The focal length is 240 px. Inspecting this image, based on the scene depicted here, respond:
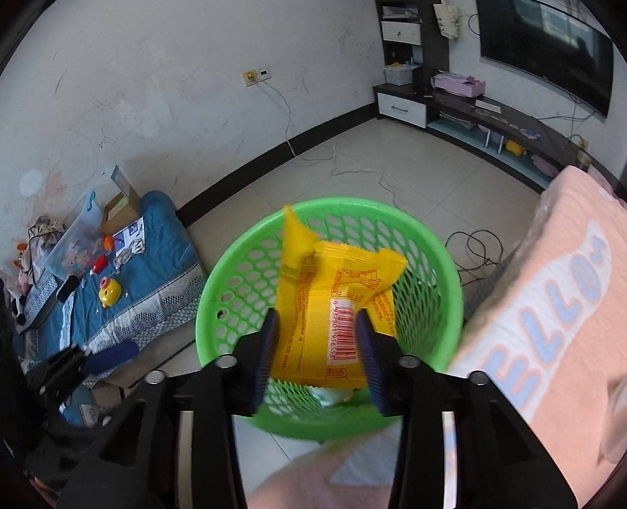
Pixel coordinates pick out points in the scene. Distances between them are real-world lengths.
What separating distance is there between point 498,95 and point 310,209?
6.562 feet

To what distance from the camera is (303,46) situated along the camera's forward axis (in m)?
1.10

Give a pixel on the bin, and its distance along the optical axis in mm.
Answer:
[449, 267], 199 mm

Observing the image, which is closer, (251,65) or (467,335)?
(467,335)

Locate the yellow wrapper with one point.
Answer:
(334, 302)

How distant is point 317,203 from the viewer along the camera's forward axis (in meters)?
0.31

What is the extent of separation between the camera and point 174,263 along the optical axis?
2.401 ft

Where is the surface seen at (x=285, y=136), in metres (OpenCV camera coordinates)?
(-0.184, -0.765, 1.446)

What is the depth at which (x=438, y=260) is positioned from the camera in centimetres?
21.0

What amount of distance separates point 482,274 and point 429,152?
91.5 cm

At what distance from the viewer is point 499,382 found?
118 mm

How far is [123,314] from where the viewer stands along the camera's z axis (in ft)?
2.04

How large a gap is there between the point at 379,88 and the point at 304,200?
1.16 metres

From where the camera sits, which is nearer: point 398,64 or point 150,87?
point 150,87

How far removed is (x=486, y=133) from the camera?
1177mm

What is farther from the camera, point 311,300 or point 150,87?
point 150,87

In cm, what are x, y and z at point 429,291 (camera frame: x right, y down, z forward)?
(12.0, 3.9, 23.1)

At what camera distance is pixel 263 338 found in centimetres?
9.3

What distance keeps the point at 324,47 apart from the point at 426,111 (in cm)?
81.5
